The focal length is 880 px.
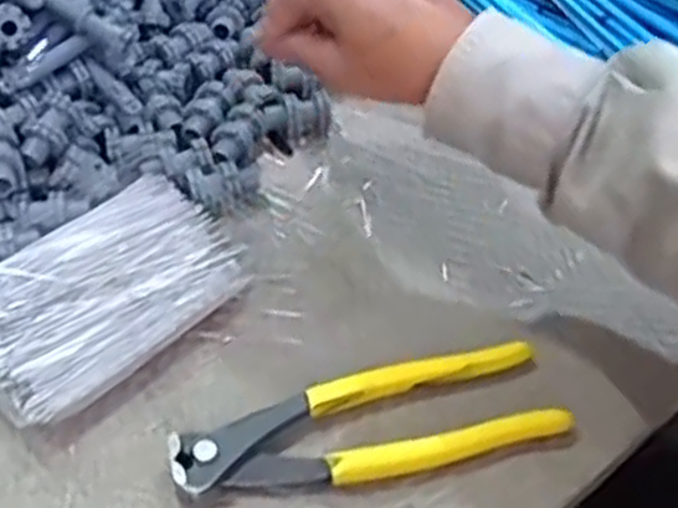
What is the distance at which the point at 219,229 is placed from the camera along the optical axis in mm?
440

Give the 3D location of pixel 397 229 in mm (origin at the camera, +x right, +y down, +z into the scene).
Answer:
(31, -13, 469)

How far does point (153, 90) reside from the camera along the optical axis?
49.9 centimetres

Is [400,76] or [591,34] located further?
[591,34]

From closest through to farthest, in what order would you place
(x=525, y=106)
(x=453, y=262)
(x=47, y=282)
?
(x=525, y=106)
(x=47, y=282)
(x=453, y=262)

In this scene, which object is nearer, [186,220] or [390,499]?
[390,499]

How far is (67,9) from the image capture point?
0.479m

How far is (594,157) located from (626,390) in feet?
0.398

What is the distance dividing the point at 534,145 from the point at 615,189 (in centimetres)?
3.9

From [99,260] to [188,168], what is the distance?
0.073 meters

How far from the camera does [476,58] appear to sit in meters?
0.367

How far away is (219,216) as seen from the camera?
444 millimetres

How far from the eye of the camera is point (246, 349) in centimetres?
41.2

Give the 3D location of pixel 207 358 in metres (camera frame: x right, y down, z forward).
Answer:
(-0.060, 0.048, 0.408)

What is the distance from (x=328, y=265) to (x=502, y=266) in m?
0.088

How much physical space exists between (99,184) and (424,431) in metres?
0.203

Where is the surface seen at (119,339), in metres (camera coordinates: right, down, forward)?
(-0.097, 0.038, 0.389)

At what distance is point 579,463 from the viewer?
385 mm

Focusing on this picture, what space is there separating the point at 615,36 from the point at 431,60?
0.600ft

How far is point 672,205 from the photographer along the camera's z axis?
33.0 centimetres

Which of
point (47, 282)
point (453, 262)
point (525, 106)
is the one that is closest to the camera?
point (525, 106)

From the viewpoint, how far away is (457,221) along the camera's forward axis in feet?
1.551

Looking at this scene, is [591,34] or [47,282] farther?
[591,34]
